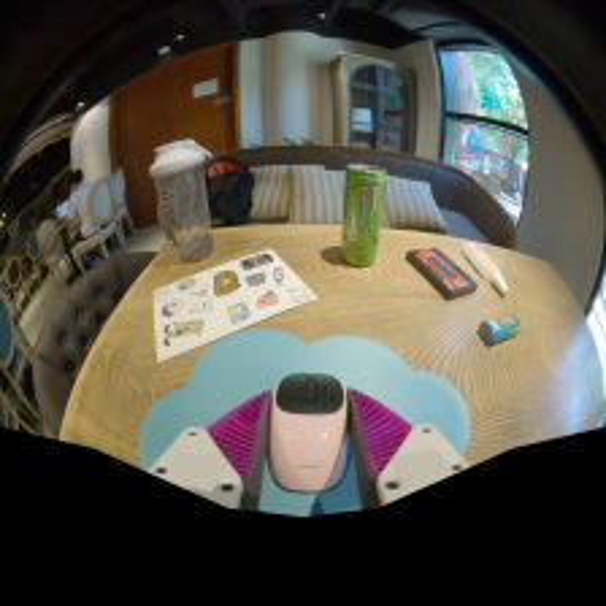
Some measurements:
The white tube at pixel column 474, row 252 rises 1 in from the tabletop.
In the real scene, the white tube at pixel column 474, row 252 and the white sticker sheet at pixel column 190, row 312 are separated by 20 in, point to point.
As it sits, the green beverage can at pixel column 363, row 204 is 6 in tall.
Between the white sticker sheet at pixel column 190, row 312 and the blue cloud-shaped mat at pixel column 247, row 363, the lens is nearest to the blue cloud-shaped mat.
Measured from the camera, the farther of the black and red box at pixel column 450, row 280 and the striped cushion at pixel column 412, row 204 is the striped cushion.
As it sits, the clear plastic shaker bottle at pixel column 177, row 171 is 8 in tall.
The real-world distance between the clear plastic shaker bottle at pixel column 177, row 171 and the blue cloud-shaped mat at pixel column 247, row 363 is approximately 11 in.
